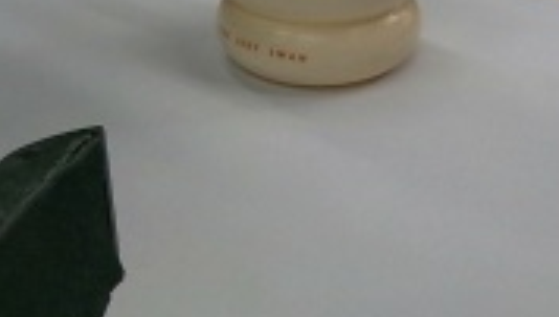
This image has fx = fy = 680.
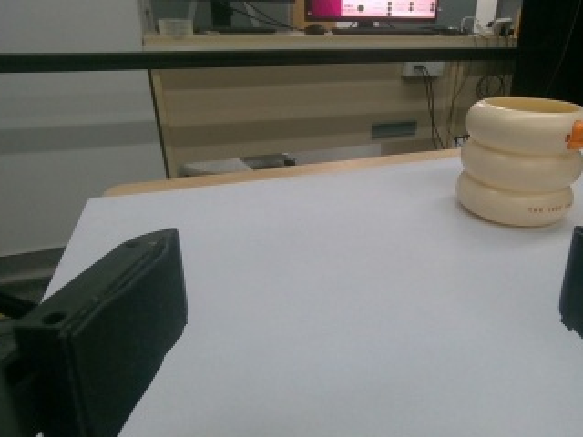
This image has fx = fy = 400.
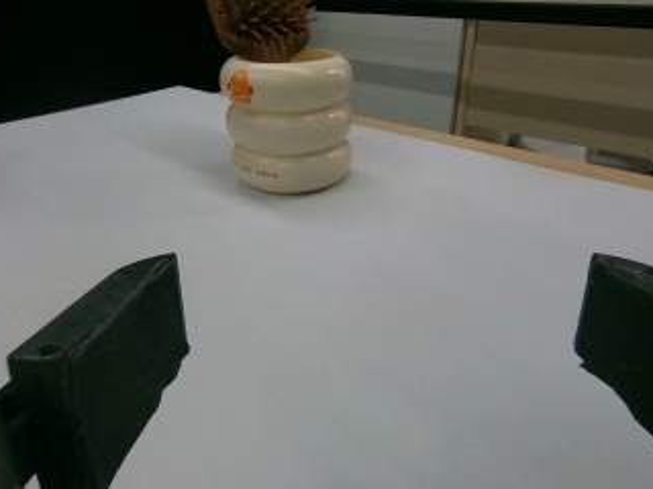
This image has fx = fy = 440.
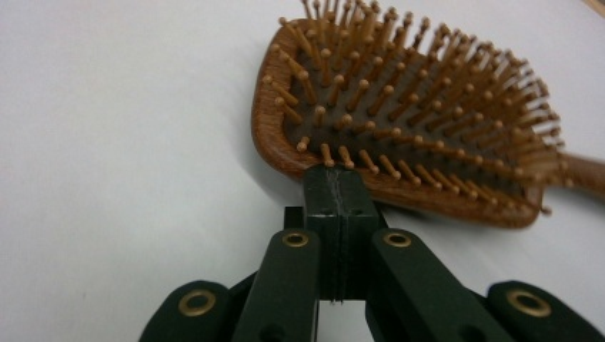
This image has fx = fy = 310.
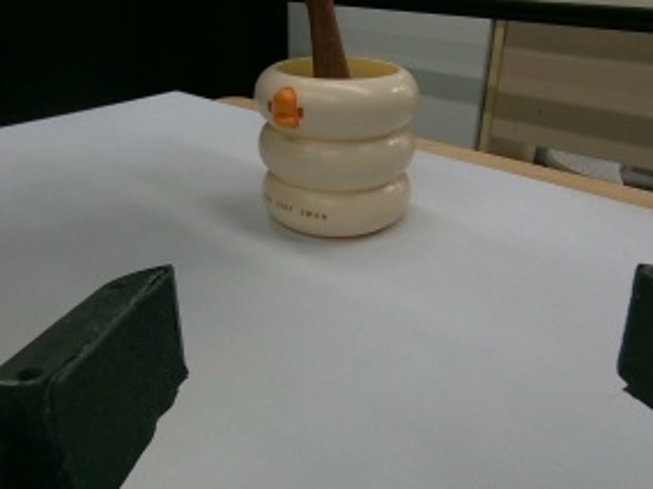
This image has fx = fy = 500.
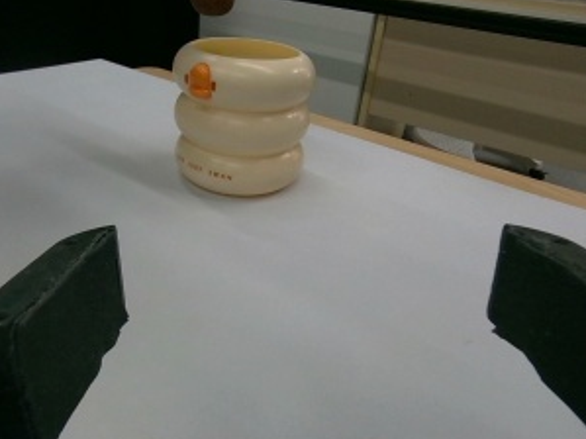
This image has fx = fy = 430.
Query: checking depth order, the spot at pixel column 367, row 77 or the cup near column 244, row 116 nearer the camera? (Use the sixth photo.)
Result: the cup near column 244, row 116
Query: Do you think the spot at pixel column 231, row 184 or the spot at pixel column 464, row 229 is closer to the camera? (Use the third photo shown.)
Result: the spot at pixel column 464, row 229
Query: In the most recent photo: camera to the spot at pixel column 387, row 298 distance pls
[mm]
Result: about 244 mm
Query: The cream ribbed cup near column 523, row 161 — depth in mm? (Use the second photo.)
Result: about 302 mm
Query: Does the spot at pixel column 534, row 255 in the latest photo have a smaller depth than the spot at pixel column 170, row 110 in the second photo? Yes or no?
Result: yes
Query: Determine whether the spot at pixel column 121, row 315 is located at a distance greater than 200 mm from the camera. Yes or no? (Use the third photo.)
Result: no
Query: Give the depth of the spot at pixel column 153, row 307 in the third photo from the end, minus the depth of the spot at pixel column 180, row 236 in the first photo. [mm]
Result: -147 mm
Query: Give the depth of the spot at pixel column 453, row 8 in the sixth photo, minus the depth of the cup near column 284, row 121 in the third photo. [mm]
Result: 674 mm
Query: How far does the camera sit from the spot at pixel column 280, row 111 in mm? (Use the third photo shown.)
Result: about 322 mm
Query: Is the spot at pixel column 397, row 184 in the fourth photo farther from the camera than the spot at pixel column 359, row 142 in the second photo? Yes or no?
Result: no
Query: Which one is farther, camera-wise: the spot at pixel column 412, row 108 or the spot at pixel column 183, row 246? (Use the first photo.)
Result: the spot at pixel column 412, row 108
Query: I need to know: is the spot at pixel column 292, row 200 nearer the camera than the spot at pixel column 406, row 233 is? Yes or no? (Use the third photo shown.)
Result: no
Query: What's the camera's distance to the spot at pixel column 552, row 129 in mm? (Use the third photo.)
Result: about 1341 mm
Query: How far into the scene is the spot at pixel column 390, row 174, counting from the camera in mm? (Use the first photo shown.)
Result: about 266 mm
